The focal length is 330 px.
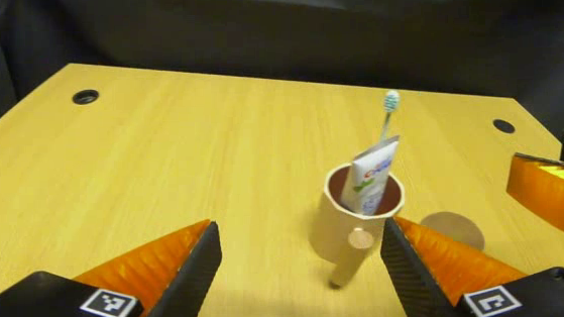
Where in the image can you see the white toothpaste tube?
[371,176]

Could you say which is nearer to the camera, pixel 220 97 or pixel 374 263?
pixel 374 263

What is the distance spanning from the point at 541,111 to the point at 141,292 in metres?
0.774

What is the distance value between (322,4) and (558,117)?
2.017 feet

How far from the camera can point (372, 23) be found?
45.0cm

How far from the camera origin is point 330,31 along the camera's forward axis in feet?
1.520

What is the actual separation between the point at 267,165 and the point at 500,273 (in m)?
0.302

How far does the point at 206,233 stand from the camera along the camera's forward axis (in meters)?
0.134

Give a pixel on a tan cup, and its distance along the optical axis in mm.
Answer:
[332, 225], 246 mm

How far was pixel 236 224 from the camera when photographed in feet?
0.990

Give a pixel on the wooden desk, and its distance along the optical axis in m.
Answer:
(145,159), 0.357 m

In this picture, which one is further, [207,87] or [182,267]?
[207,87]

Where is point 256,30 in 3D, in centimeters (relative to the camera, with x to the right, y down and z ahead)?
(-4.2, -22.4, 46.6)

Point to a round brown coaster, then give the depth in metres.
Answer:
[453,228], 0.301 metres

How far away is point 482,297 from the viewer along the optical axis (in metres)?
0.068

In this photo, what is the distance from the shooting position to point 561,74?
468 mm

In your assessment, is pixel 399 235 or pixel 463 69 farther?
pixel 463 69

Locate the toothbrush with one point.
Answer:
[391,102]

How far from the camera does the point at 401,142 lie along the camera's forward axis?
41.7 centimetres

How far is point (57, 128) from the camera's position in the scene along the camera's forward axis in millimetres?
375

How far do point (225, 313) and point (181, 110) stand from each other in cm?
31.6

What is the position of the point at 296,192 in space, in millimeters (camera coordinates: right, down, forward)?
(14, 41, 340)
